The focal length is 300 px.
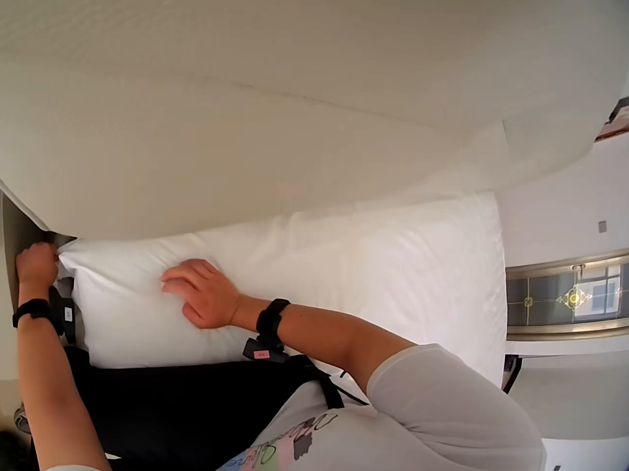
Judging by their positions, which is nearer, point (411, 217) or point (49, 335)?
point (49, 335)

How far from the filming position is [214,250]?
0.466 metres

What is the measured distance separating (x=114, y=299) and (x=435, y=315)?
31.71 inches

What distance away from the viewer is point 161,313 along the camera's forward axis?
1.264ft

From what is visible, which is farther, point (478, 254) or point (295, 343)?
point (478, 254)

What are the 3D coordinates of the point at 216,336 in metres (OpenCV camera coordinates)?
(-0.156, 0.170, 0.457)

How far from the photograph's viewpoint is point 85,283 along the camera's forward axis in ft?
1.075

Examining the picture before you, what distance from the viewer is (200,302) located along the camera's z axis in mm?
409

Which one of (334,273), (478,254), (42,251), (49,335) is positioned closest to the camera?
(49,335)

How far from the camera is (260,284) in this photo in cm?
50.9

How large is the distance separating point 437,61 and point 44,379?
4.243 ft

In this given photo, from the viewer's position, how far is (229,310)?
44.6 centimetres

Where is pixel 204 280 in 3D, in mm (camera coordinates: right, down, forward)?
(-159, 67, 411)

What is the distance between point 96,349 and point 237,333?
241 millimetres

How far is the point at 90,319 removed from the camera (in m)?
0.331

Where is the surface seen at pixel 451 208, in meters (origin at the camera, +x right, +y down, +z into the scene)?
(0.477, -0.085, 0.945)

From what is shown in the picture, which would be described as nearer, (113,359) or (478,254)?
(113,359)

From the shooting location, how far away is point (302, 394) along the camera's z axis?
40.2 centimetres

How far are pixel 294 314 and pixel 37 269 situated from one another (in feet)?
1.376

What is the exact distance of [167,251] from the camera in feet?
1.366

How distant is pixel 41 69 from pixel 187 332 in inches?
26.13

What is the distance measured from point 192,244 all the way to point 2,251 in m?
0.330

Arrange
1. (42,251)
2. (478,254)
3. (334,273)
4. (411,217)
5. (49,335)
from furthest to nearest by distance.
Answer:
(478,254), (411,217), (334,273), (42,251), (49,335)
